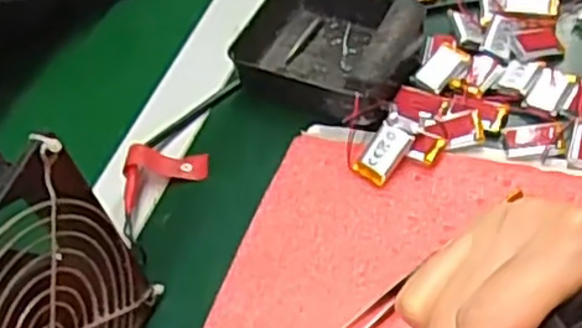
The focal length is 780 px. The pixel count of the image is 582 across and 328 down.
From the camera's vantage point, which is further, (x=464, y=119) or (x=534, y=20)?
(x=534, y=20)

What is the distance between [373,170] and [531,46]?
0.416 ft

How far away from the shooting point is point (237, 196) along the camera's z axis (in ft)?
1.402

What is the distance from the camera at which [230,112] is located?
1.526 feet

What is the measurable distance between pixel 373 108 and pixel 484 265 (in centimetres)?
20.0

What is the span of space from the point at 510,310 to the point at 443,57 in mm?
252

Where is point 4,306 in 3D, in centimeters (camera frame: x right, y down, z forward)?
(-10.2, 5.2, 28.8)

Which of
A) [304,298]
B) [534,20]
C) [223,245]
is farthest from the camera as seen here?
[534,20]

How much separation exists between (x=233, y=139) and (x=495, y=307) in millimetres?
262

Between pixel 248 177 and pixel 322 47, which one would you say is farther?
pixel 322 47

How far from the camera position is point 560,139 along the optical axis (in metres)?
0.403

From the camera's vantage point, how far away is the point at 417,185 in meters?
0.394

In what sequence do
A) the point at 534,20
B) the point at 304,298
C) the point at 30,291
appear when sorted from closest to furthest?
the point at 30,291 < the point at 304,298 < the point at 534,20

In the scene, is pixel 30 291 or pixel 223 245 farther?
pixel 223 245

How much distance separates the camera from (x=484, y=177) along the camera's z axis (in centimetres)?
38.9

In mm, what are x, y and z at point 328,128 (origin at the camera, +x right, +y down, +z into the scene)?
(22, -20, 441)

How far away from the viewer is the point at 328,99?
0.432 meters

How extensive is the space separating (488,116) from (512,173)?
44mm

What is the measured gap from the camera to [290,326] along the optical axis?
1.155 feet

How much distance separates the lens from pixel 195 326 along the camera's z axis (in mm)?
384

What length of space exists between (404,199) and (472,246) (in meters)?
0.142

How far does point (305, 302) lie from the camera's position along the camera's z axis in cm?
35.9

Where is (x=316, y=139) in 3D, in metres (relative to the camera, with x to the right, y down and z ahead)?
(0.015, -0.013, 0.430)
